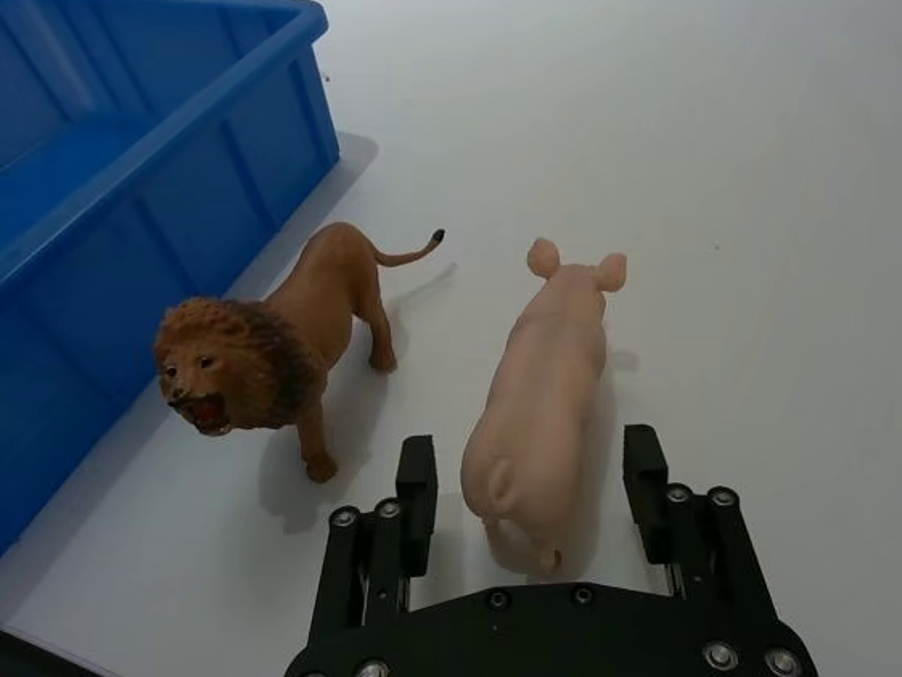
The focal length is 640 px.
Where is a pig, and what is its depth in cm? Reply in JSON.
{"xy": [523, 452], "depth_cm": 14.8}
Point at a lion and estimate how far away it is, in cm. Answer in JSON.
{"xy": [241, 364], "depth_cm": 15.1}
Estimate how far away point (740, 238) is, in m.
0.26
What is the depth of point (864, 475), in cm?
19.1
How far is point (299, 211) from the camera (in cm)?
28.6
